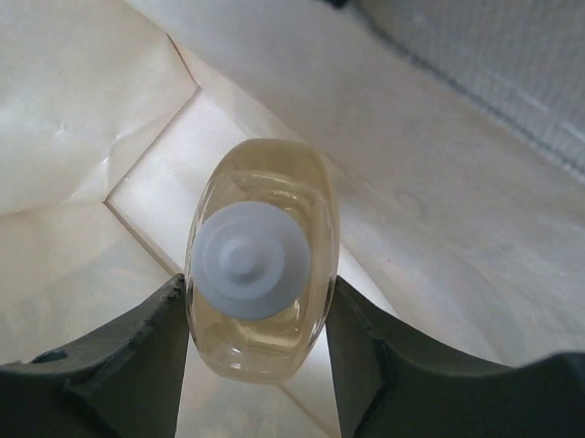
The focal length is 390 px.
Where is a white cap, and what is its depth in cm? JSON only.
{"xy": [252, 254], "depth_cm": 10.9}
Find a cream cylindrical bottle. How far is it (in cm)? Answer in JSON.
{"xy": [265, 238], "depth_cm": 11.1}
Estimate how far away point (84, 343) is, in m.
0.084
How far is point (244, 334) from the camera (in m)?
0.129
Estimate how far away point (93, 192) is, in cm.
25.8
